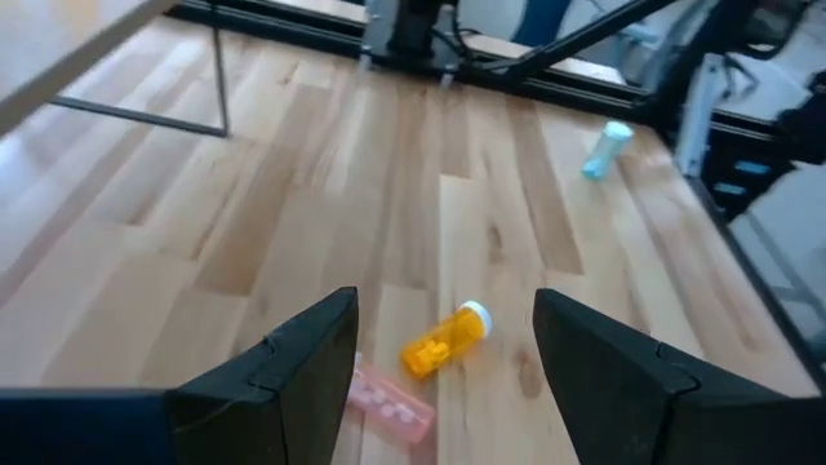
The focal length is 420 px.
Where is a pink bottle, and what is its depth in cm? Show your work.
Position in the image: (377, 395)
Opposite edges: (373, 417), (396, 386)
Size in the image = √((396 - 373)² + (417 - 386)²) = 39 px
Physical size ≈ 2.3 cm
Depth = focal length · physical size / size in the image = 420 · 2.3 / 39 = 24.8 cm
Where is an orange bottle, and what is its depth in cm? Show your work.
Position in the image: (443, 344)
Opposite edges: (408, 369), (486, 311)
Size in the image = √((486 - 408)² + (369 - 311)²) = 97 px
Physical size ≈ 6.5 cm
Depth = focal length · physical size / size in the image = 420 · 6.5 / 97 = 28.1 cm
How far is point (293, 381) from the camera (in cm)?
6.1
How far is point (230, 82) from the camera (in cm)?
45.2
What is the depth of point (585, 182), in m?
0.467
